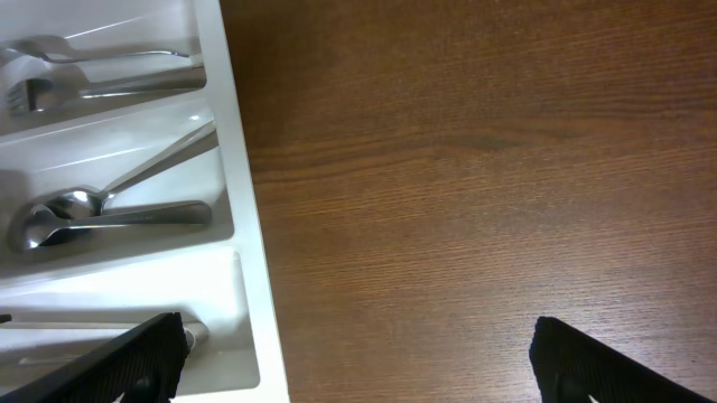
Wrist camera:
How far ahead of the fingertips, along the approach axis, is the large shiny steel spoon at (81, 203)?
roughly 20.7 cm
